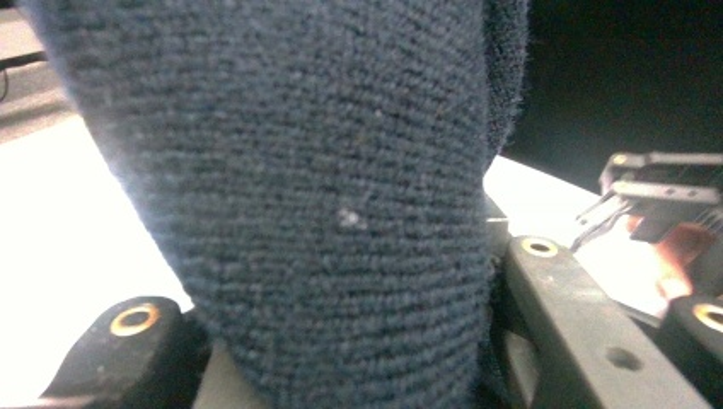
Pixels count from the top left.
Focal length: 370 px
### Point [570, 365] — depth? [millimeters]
51 mm

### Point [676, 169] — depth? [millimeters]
208 mm

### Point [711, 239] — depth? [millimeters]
216 mm

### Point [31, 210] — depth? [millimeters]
295 mm

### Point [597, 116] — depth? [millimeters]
397 mm

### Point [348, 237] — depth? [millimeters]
53 mm

